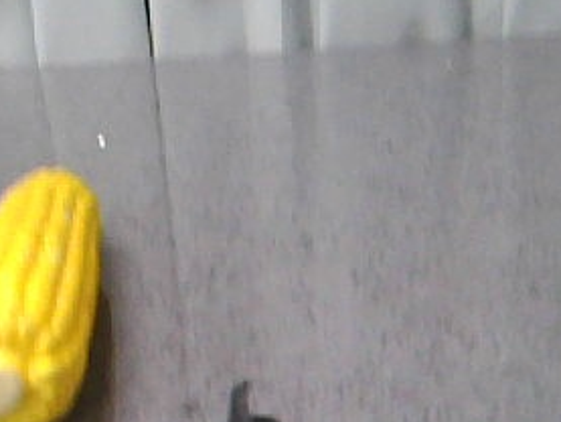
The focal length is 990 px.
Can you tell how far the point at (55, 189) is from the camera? Its depth is about 39cm.
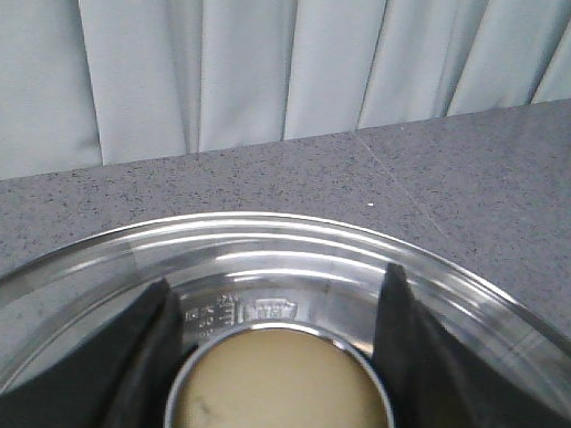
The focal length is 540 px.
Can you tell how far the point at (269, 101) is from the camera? Its depth is about 56cm.
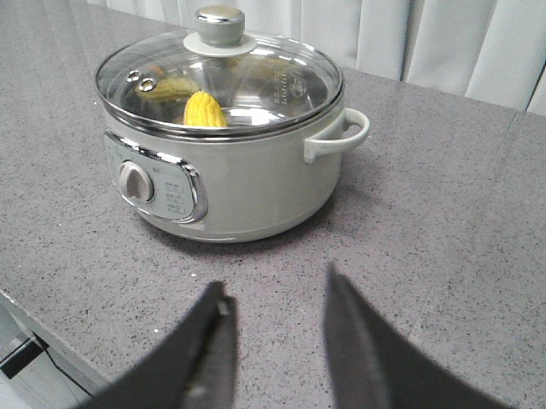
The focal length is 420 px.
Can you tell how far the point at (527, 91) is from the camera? Its depth is about 63cm.
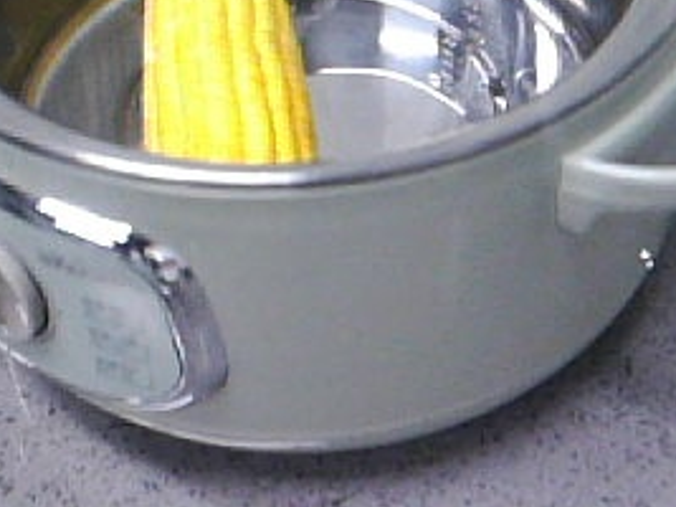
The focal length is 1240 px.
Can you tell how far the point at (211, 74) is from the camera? Its depth is about 37cm.
